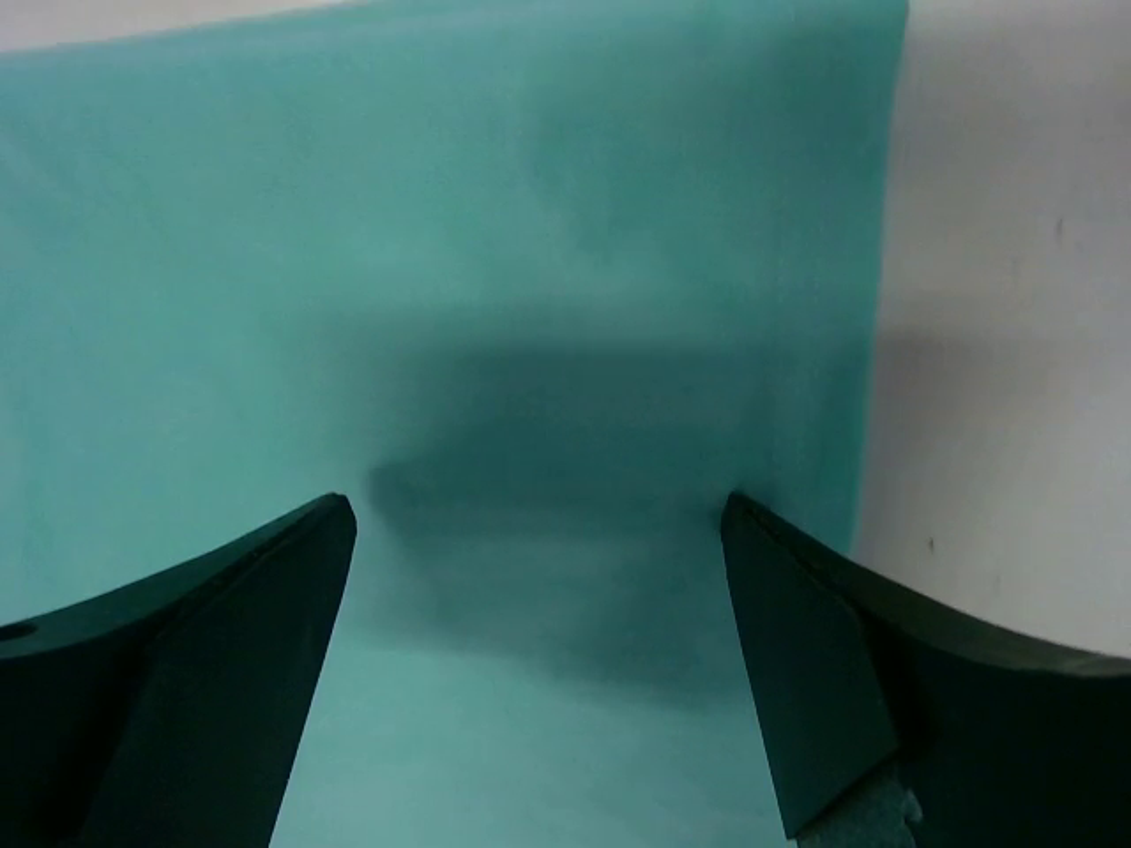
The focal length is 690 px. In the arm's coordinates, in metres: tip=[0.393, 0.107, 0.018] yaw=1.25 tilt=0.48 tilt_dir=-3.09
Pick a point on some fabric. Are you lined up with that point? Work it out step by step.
Fabric: at (516, 274)
Where the gripper would land: (543, 497)
Offset right in the picture ≈ -0.004 m
Offset up in the picture ≈ 0.050 m
Picture right, in the arm's axes = (cos(yaw), sin(yaw)) = (cos(1.25), sin(1.25)) = (0.315, 0.949)
Picture up, in the arm's axes = (-sin(yaw), cos(yaw)) = (-0.949, 0.315)
Move = offset right × picture right + offset up × picture up = -0.004 × (0.315, 0.949) + 0.050 × (-0.949, 0.315) = (-0.049, 0.012) m
Goal = tip + move = (0.393, 0.107) + (-0.049, 0.012) = (0.344, 0.119) m
Length of the move = √((-0.049)² + 0.012²) = 0.050 m
Lined up (within 0.02 m)? 0.050 ≥ 0.02, so no
